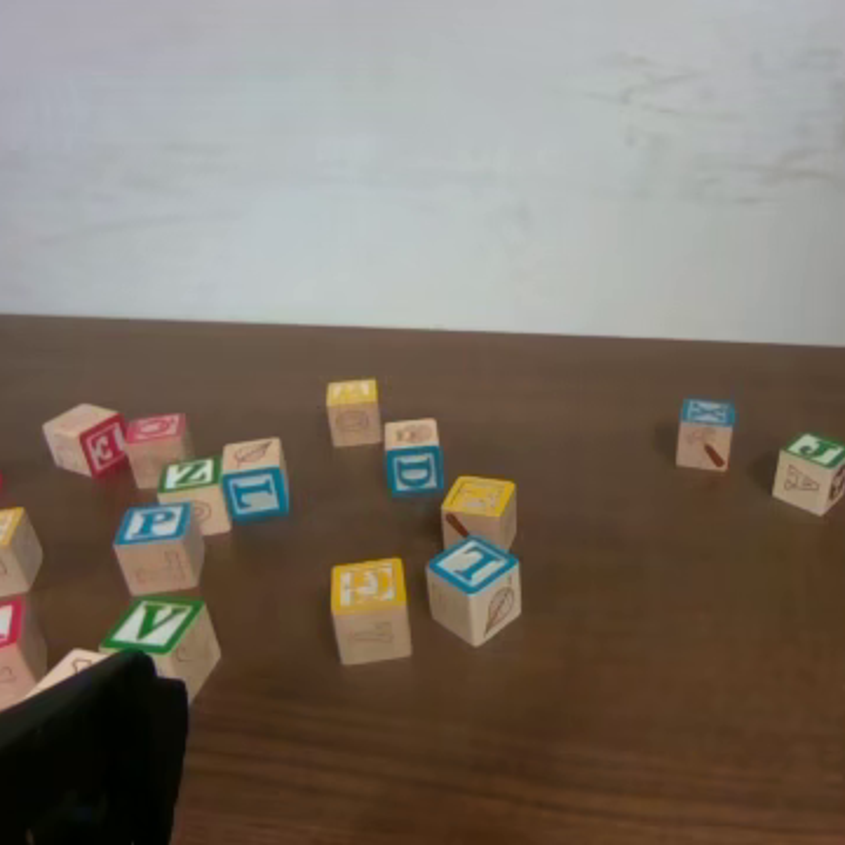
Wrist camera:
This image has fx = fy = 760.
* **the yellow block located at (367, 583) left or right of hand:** Left.
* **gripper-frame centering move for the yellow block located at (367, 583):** Left 7.4 centimeters, down 13.1 centimeters.
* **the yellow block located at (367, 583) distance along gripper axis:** 19.9 centimeters.
